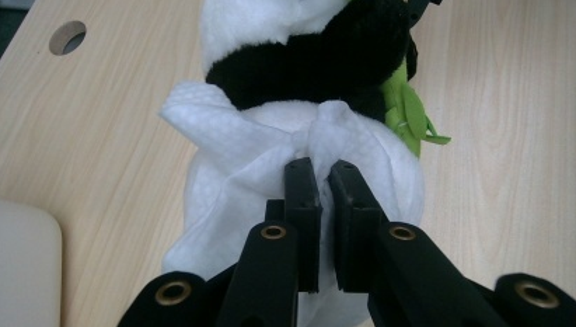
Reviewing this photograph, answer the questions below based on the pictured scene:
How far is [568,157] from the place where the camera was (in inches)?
8.16

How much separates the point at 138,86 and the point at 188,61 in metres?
0.058

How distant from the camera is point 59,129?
0.310m

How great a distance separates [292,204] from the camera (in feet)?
0.248

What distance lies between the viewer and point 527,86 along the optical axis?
0.752ft

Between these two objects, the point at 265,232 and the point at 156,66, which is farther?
the point at 156,66

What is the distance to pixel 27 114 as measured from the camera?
1.073ft

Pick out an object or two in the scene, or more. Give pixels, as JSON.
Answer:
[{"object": "white cloth", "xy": [240, 145]}]

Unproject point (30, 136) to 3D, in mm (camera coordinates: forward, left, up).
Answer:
(316, 267, 28)

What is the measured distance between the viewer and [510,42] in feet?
0.798

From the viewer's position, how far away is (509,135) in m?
0.220

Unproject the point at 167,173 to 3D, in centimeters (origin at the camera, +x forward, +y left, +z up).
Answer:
(26.8, 10.6, -0.9)

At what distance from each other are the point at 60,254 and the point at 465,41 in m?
0.382

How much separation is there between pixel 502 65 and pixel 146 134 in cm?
31.2

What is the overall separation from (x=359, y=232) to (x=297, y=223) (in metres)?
0.015

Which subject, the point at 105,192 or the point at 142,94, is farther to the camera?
the point at 142,94

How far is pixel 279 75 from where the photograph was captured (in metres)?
0.143

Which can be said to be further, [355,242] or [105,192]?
[105,192]
